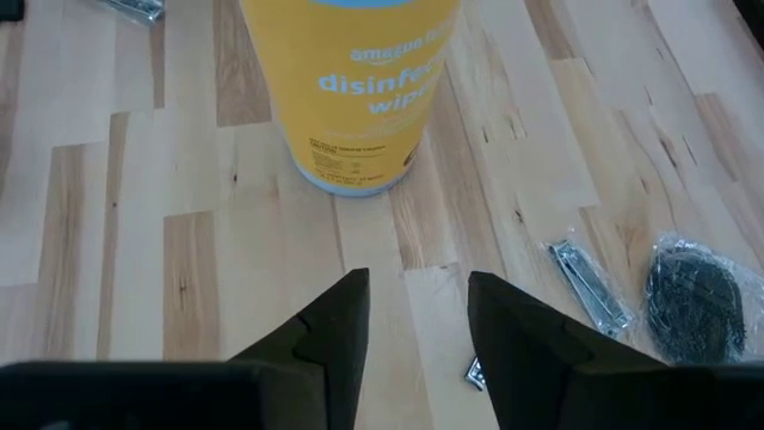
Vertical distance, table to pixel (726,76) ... 0 inches
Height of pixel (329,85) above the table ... 5 inches
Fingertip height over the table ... 7 inches
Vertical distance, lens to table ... 12 inches
